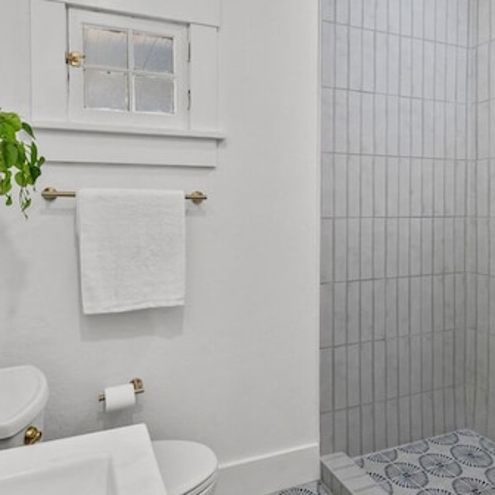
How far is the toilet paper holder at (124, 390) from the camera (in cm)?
162.5
